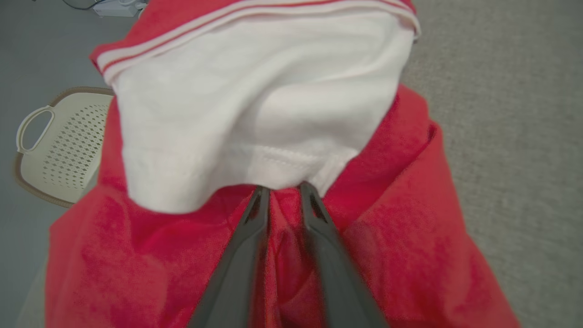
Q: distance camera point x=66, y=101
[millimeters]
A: 430 millimeters.
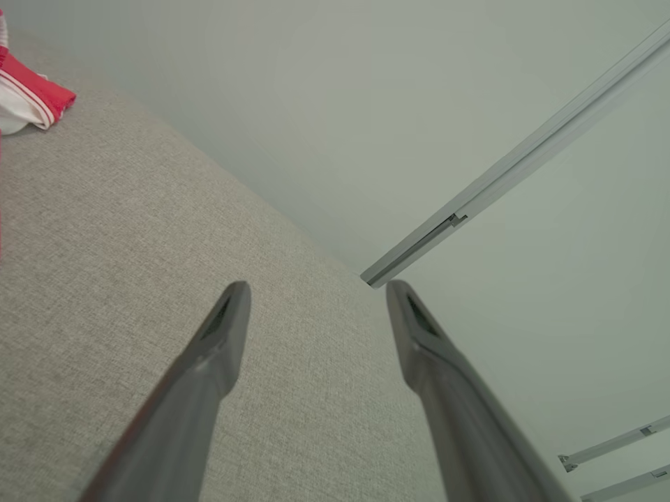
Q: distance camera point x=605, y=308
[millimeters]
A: 822 millimeters.
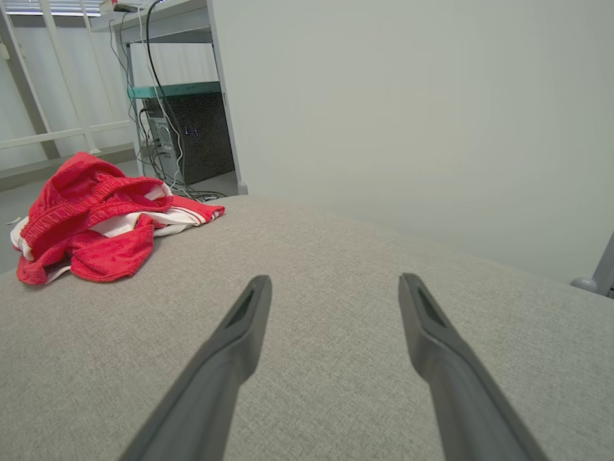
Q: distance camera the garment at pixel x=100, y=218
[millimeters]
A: 396 millimeters.
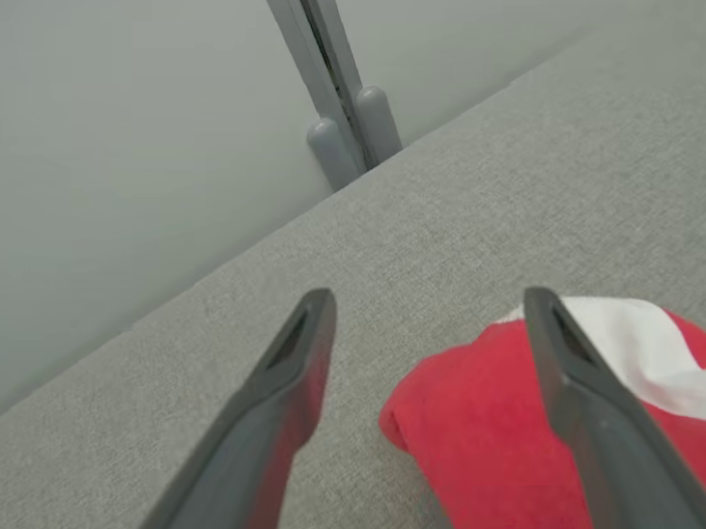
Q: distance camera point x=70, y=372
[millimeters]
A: 296 millimeters.
